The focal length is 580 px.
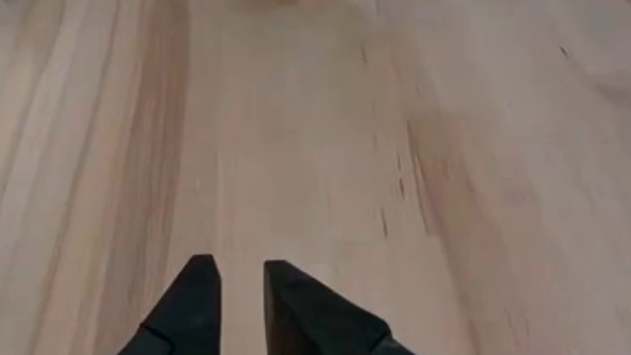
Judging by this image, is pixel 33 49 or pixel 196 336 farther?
pixel 33 49

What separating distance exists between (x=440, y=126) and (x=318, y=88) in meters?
0.065

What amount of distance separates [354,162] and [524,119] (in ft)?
0.277

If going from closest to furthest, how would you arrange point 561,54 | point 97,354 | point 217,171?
point 97,354 < point 217,171 < point 561,54

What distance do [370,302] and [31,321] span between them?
0.445ft

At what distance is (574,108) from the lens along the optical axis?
0.299m

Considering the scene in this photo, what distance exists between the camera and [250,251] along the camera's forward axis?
0.243m

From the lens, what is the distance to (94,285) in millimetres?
231

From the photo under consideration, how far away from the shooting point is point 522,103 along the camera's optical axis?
0.302m

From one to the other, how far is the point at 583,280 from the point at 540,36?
0.501 ft

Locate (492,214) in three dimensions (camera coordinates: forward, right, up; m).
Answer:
(0.257, 0.072, -0.016)

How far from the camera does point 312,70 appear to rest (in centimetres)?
32.1

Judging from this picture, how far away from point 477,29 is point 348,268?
17.3 centimetres

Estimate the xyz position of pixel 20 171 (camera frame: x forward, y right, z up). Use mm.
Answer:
(273, -148, 3)

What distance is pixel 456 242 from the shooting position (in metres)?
0.247

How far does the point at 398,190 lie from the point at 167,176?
0.350 ft

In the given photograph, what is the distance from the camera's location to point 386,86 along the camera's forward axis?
1.020 ft

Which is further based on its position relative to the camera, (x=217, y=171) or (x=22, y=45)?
(x=22, y=45)

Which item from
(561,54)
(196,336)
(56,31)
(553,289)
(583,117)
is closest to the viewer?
(196,336)

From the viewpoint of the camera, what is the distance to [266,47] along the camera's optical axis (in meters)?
0.335

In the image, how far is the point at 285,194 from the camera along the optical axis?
26.4 centimetres

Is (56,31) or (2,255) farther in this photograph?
(56,31)

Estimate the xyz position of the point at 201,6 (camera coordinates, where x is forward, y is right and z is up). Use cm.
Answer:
(36.4, -7.3, 10.9)
